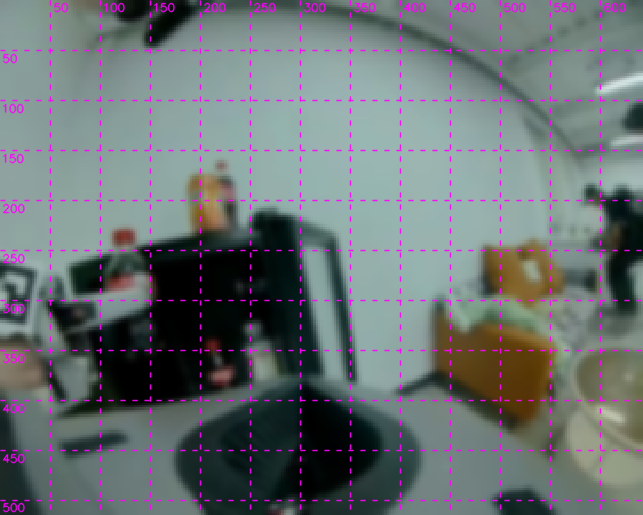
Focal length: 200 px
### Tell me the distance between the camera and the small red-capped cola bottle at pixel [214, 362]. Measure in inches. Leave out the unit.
14.7

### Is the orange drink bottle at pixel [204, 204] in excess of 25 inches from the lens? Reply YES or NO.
NO

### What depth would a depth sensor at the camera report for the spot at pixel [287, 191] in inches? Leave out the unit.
34.7

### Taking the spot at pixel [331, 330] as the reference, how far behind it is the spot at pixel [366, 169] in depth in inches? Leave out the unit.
14.4

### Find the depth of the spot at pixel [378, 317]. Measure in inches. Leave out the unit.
39.6

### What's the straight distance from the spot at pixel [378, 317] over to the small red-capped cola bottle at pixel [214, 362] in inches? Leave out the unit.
32.8

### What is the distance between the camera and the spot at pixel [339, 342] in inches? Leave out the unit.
25.2

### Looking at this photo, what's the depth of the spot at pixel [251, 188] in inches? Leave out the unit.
32.9

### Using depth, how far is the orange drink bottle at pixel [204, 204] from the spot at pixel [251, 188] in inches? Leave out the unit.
22.5

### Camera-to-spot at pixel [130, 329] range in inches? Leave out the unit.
6.6

